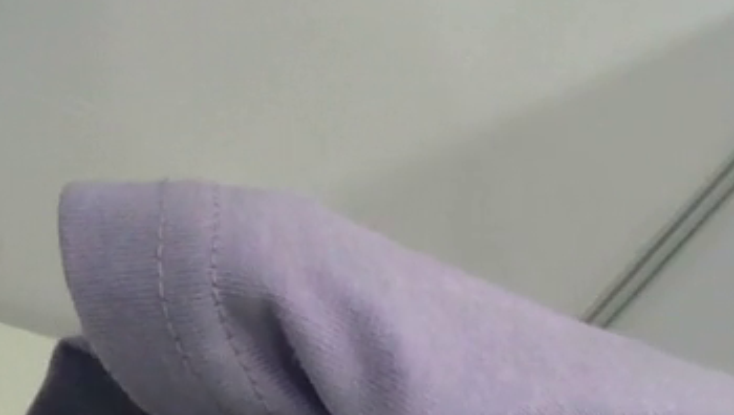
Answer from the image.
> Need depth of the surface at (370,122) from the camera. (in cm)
It's roughly 91.9 cm from the lens.
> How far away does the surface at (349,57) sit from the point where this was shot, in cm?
87.5 cm from the camera.
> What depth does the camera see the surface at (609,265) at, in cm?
I'd estimate 115.2 cm.
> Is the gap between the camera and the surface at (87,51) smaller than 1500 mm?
yes
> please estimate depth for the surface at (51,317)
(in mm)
I'd say 910 mm.
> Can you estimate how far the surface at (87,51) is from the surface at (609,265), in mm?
Looks like 685 mm.
